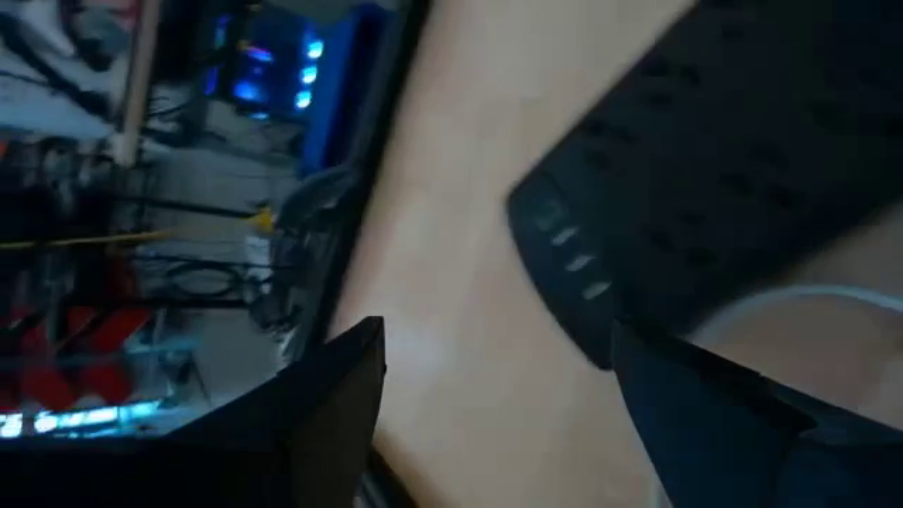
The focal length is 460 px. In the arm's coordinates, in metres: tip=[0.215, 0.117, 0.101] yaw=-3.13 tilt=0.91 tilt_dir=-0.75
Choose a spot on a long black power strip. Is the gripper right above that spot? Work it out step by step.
Long black power strip: pixel (728, 161)
Spot straight below the gripper: (674, 348)
Offset right in the image ≈ 0.036 m
Offset up in the image ≈ 0.067 m
Image right, in the arm's axes = (cos(yaw), sin(yaw)) = (cos(-3.13), sin(-3.13)) = (-1.000, -0.012)
Image up, in the arm's axes = (-sin(yaw), cos(yaw)) = (0.012, -1.000)
Move = offset right × image right + offset up × image up = 0.036 × (-1.000, -0.012) + 0.067 × (0.012, -1.000) = (-0.035, -0.067) m
Goal = tip + move = (0.215, 0.117) + (-0.035, -0.067) = (0.180, 0.050) m
Distance to move = √((-0.035)² + (-0.067)²) = 0.076 m
Lined up (within 0.02 m)? 0.076 ≥ 0.02, so no
